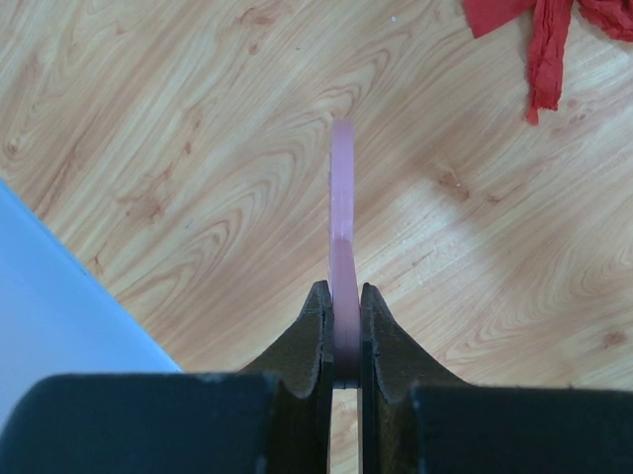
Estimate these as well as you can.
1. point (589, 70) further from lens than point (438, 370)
yes
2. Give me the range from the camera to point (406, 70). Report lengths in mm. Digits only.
285
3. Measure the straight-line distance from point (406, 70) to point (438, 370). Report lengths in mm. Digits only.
254
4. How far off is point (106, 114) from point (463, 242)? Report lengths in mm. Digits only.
307
